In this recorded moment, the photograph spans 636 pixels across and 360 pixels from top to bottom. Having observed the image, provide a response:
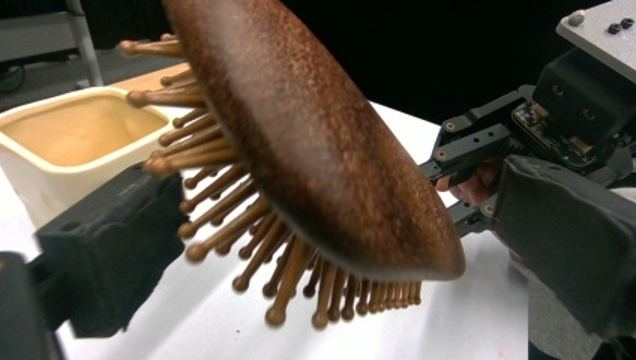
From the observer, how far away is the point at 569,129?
6.75 inches

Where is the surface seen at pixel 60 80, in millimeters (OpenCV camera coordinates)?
(-1339, -521, 1680)

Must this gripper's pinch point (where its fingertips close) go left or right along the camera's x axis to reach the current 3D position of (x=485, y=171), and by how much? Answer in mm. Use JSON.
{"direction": "right", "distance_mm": 100}

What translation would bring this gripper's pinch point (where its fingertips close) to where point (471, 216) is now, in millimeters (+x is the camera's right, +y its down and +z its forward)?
(74, 23, 58)

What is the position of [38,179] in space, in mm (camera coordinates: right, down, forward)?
(-148, 0, 170)

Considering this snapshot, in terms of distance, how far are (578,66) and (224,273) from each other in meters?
0.256

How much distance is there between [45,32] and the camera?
4.457 ft

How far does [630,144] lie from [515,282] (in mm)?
167

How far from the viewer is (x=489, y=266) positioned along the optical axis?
1.001 ft

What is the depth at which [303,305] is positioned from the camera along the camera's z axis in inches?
9.67

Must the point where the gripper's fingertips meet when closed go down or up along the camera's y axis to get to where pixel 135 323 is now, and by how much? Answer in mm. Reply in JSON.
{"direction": "down", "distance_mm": 100}

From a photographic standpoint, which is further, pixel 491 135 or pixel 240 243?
pixel 240 243

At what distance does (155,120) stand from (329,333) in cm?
19.2

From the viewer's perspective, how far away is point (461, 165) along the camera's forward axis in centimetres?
19.0

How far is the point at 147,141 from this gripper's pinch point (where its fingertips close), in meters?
0.135

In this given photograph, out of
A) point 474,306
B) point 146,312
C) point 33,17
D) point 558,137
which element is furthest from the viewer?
point 33,17

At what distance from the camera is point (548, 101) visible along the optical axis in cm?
17.4

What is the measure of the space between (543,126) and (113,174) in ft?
0.787

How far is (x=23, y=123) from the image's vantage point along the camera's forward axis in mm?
197

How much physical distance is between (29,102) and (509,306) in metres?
1.969

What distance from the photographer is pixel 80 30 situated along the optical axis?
55.61 inches

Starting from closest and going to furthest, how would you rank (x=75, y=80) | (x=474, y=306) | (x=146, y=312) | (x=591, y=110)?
(x=591, y=110) → (x=146, y=312) → (x=474, y=306) → (x=75, y=80)

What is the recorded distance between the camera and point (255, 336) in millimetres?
222

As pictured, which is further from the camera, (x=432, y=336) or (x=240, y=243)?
(x=240, y=243)

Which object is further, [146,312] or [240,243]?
[240,243]

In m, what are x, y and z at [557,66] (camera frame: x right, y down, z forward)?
(0.119, -0.056, 0.160)

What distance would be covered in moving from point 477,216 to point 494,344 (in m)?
0.142
